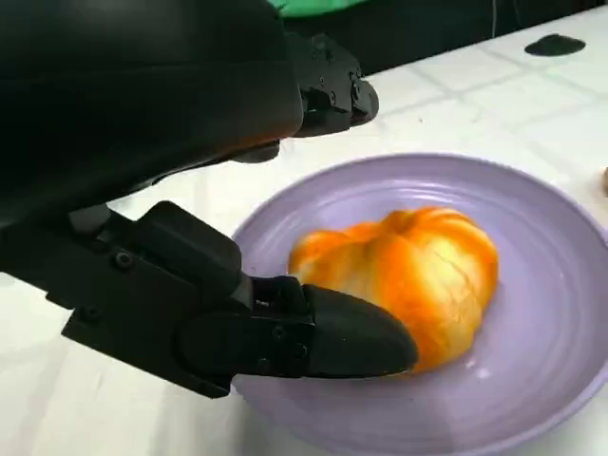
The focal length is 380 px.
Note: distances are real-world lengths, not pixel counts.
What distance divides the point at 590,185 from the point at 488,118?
4.57 inches

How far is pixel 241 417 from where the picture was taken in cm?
17.2

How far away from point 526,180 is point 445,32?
0.328 m

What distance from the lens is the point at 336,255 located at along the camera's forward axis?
177mm

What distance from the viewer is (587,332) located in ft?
0.511

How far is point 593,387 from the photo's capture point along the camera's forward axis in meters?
0.125

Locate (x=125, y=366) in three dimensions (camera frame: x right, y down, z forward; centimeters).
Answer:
(-10.2, 7.7, 20.8)

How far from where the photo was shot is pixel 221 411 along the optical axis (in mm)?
176

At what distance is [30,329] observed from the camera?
0.248 meters

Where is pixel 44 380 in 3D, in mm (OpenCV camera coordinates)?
(-152, 87, 213)

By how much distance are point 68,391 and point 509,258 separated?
252 millimetres

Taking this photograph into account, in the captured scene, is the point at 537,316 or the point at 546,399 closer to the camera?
the point at 546,399

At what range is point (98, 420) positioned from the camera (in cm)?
18.6

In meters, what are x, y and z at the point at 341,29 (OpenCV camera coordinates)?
(0.039, -0.237, 0.440)

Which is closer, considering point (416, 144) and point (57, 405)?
point (57, 405)

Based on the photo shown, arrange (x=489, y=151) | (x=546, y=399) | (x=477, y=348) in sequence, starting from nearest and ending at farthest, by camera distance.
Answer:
(x=546, y=399) → (x=477, y=348) → (x=489, y=151)

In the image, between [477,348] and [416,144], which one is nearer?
[477,348]

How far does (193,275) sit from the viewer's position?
8.9 centimetres

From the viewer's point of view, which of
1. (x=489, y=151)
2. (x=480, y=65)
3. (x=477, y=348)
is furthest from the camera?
(x=480, y=65)

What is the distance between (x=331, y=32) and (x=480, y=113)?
20.8cm

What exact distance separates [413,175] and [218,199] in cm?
16.3

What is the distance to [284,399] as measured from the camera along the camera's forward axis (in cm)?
15.9

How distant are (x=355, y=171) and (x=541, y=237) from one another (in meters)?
0.121
